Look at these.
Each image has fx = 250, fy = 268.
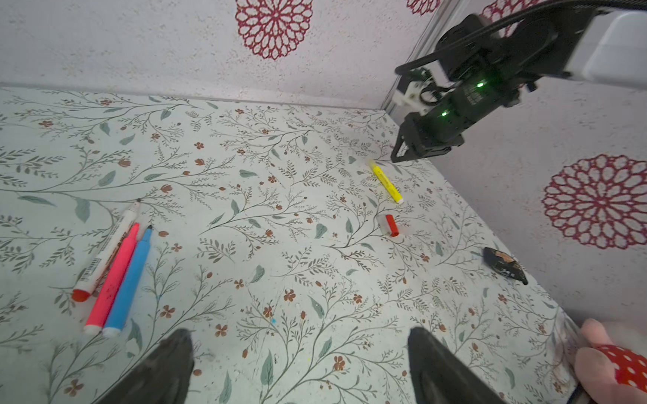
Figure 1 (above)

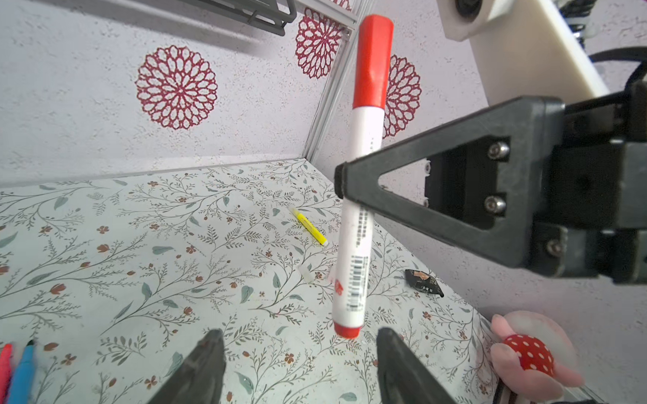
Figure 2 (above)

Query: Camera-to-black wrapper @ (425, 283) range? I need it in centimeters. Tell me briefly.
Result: Roughly 57.5 centimetres.
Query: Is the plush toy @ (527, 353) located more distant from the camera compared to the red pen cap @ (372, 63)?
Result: Yes
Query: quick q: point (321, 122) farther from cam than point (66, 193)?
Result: Yes
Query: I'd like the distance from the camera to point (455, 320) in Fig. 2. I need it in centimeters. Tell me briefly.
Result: Close to 55.4 centimetres.
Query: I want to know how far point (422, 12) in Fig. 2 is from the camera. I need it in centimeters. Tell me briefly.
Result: It's roughly 62.6 centimetres from the lens.
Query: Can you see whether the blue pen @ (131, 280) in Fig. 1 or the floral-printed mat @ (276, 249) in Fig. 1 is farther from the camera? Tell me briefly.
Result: It would be the floral-printed mat.
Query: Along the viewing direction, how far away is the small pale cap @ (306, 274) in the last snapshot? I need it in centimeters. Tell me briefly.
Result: Somewhere near 48.4 centimetres.
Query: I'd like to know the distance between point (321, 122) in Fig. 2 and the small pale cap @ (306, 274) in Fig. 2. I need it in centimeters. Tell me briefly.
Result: It comes to 54.4 centimetres.
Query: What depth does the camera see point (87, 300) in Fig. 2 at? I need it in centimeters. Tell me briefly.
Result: Around 30.7 centimetres.
